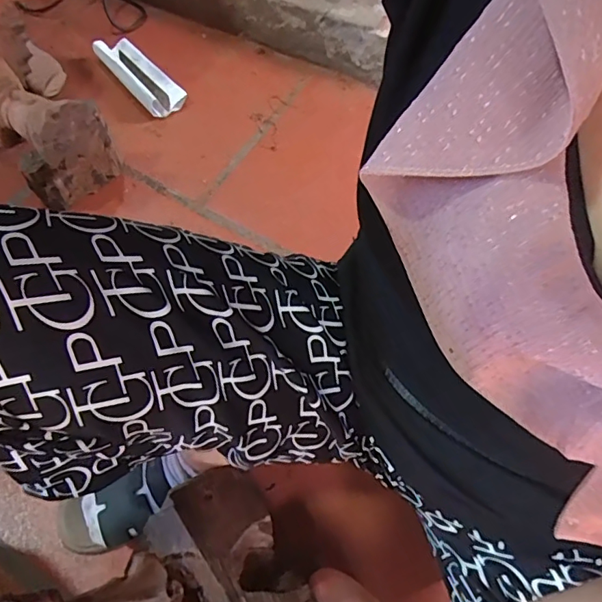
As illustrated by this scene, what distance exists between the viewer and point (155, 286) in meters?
0.275

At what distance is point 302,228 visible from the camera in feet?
2.553

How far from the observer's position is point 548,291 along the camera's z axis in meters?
0.163

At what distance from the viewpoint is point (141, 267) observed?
276mm

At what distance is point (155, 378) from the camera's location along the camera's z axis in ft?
0.904

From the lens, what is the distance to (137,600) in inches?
14.74

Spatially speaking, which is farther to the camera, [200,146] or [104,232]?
[200,146]

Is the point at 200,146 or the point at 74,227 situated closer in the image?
the point at 74,227

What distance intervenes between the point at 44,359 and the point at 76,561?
0.412 meters

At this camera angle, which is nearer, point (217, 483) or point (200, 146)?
point (217, 483)

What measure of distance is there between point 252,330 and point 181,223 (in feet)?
1.597

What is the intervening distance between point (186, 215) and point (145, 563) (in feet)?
1.683

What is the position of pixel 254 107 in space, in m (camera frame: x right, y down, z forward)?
(-0.089, -0.366, 0.919)

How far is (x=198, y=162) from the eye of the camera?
0.834m

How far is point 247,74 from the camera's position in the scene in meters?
0.955

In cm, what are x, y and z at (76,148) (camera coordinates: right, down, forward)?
(-29.9, -20.4, 62.7)

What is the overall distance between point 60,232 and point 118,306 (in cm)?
5.1

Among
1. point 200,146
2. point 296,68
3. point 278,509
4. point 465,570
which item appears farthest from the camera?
point 296,68

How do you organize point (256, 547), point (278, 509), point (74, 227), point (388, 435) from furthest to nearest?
point (278, 509)
point (256, 547)
point (388, 435)
point (74, 227)

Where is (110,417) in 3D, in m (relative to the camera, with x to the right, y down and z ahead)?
(-0.105, 0.064, 0.267)

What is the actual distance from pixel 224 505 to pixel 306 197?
1.638 feet

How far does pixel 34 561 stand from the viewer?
21.21 inches

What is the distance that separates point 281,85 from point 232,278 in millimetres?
744
